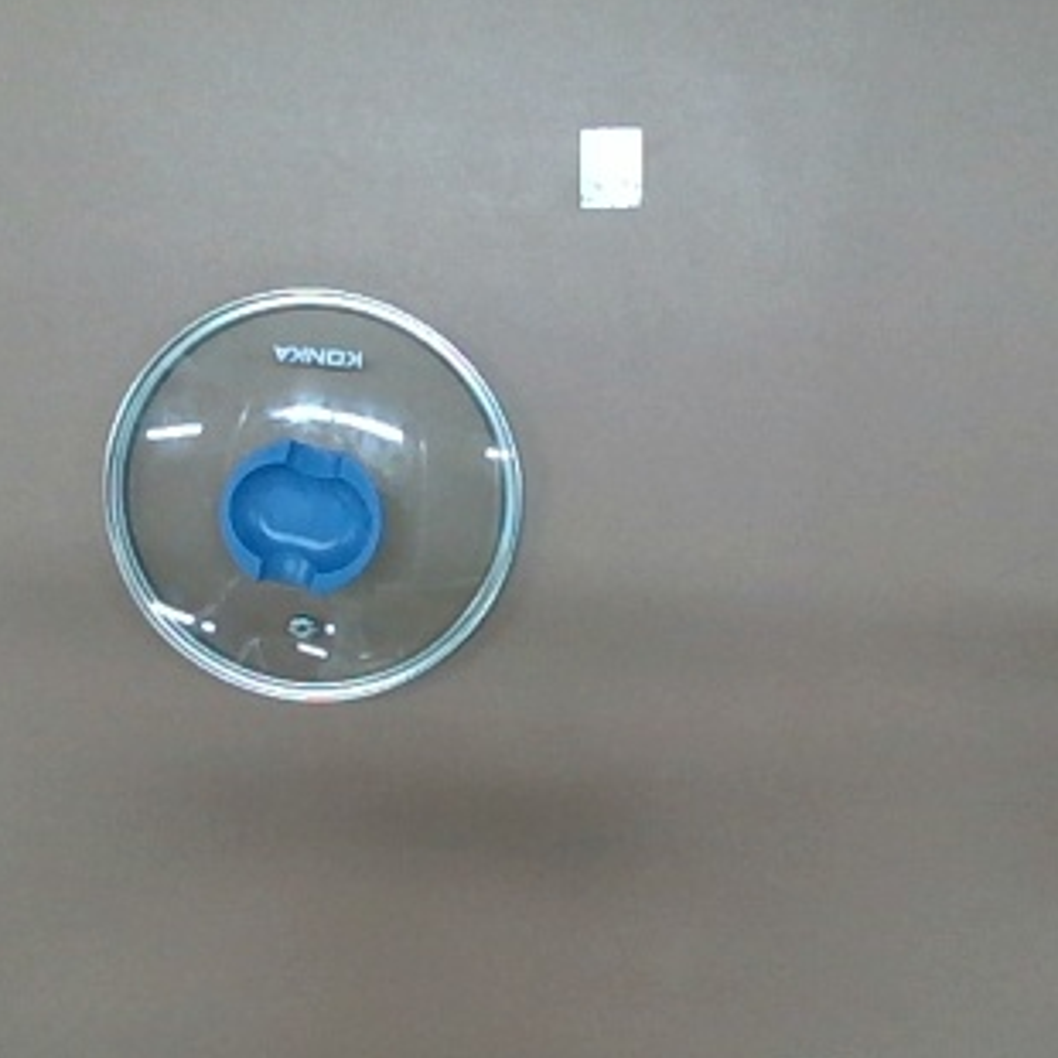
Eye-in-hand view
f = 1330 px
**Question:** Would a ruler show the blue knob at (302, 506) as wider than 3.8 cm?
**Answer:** yes

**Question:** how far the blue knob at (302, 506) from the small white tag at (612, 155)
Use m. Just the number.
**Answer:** 0.185

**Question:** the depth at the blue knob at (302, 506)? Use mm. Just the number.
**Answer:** 518

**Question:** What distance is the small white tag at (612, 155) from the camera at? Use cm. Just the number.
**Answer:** 52.3

